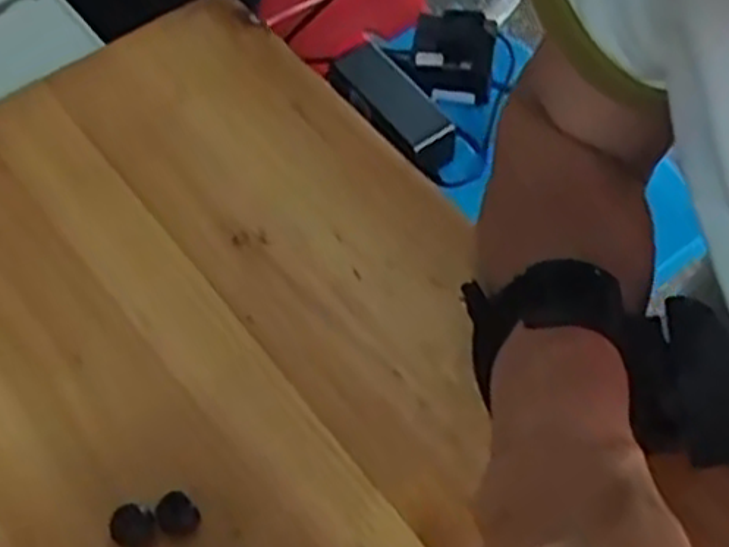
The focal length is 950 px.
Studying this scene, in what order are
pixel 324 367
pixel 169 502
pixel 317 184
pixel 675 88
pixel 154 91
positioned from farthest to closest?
pixel 154 91, pixel 317 184, pixel 324 367, pixel 169 502, pixel 675 88

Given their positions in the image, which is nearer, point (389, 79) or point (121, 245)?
point (121, 245)

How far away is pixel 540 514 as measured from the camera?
0.237 metres

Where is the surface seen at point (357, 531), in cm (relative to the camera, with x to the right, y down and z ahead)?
(-0.3, 9.5, 35.0)

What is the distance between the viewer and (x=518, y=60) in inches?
36.03

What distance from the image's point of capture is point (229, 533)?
0.351 m

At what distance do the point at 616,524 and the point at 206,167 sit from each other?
29.7 centimetres

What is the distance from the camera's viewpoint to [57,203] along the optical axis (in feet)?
1.447

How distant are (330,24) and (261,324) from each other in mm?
637

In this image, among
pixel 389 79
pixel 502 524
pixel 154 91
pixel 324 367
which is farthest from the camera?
pixel 389 79

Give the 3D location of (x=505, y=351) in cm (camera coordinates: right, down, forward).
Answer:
(4.6, 2.5, 31.0)

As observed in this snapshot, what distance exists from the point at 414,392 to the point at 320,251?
7.9cm

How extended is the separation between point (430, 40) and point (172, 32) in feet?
1.431

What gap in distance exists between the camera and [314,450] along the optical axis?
0.369 meters

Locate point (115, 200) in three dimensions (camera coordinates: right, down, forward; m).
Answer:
(-0.116, -0.034, 0.443)

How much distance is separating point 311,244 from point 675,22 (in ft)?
0.618

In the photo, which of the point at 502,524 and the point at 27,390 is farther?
the point at 27,390

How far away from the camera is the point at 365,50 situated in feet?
2.947

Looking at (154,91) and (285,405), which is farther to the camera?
(154,91)

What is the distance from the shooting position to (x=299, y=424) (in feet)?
1.226

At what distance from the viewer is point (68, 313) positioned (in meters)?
0.409

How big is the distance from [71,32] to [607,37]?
0.387 m

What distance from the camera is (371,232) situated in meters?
0.421
